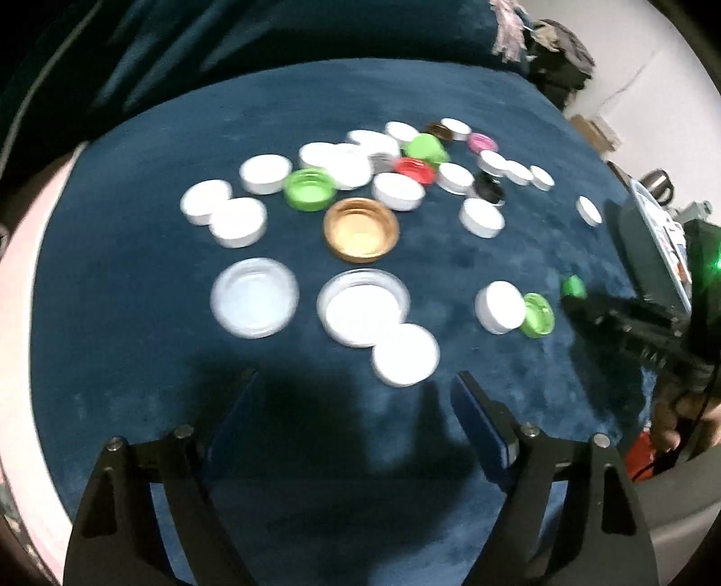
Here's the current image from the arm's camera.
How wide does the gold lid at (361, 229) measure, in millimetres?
44 millimeters
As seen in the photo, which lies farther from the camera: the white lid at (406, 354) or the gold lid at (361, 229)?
the gold lid
